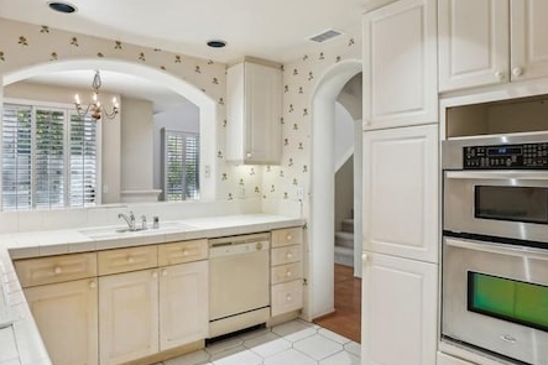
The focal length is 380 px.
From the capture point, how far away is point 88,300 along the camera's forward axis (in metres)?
2.25

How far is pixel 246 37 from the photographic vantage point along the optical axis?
9.55 ft

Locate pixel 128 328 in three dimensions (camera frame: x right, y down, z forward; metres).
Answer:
(-0.93, 0.93, 2.41)

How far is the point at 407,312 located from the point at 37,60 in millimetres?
2864

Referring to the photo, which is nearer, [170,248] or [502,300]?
[502,300]

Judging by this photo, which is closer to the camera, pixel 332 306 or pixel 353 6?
pixel 353 6

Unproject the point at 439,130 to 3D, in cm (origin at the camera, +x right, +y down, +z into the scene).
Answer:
(86, -27, 201)

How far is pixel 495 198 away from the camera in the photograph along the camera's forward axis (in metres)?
1.83

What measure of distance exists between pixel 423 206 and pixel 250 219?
1600 millimetres

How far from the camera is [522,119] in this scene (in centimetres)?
213

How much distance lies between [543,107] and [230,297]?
2.34m

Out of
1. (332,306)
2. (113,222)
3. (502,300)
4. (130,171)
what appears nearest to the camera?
(502,300)

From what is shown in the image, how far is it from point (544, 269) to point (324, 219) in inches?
77.1

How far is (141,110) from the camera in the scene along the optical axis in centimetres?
615

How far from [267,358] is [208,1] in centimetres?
239

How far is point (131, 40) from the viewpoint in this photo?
114 inches

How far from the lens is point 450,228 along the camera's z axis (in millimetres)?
1969

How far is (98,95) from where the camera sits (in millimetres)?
5549

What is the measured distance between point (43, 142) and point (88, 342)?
3.92 meters

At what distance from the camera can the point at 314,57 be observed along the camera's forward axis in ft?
10.7

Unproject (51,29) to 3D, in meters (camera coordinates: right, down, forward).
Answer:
(-1.56, -1.07, 2.62)

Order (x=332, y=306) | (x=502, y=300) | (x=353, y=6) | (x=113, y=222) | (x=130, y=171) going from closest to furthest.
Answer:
1. (x=502, y=300)
2. (x=353, y=6)
3. (x=113, y=222)
4. (x=332, y=306)
5. (x=130, y=171)
